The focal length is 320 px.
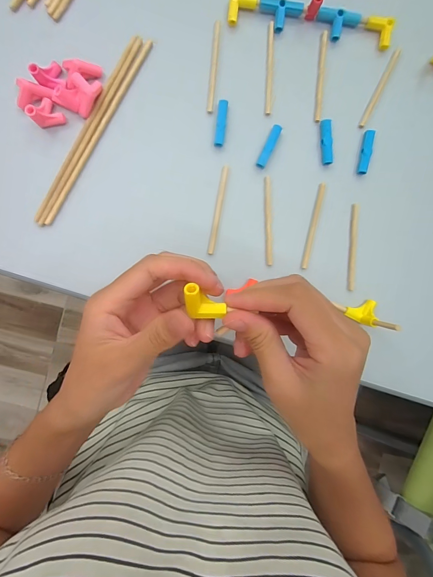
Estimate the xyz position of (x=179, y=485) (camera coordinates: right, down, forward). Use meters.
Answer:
(-0.028, 0.151, 0.244)

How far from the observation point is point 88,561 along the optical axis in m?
0.174

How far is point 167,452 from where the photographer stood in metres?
0.273

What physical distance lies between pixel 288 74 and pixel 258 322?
0.264 meters

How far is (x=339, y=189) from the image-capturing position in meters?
0.320

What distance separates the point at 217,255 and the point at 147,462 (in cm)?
19.0

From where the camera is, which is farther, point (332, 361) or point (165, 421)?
point (165, 421)

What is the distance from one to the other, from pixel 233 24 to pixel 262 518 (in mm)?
426

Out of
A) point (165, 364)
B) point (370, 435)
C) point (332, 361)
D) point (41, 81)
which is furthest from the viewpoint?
point (370, 435)

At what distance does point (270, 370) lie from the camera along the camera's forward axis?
0.643ft

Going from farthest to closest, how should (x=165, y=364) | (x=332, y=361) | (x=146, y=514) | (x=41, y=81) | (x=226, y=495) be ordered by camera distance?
1. (x=165, y=364)
2. (x=41, y=81)
3. (x=226, y=495)
4. (x=146, y=514)
5. (x=332, y=361)

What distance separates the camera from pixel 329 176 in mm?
316

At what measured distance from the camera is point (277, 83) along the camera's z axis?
1.016ft

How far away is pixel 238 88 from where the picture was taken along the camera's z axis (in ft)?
1.015

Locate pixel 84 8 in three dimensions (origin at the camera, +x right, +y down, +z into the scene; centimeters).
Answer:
(-12.5, -26.6, 29.8)

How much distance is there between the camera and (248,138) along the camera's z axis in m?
0.310

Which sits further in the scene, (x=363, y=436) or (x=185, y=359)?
(x=363, y=436)

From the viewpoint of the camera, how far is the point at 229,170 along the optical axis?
1.011 feet

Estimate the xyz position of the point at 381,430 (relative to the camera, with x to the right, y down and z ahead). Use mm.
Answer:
(567, 490, 1099)

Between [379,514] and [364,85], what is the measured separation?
41.9 centimetres

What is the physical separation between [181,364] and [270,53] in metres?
0.399

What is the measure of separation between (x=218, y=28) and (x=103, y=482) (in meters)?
0.404

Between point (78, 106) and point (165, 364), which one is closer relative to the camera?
point (78, 106)
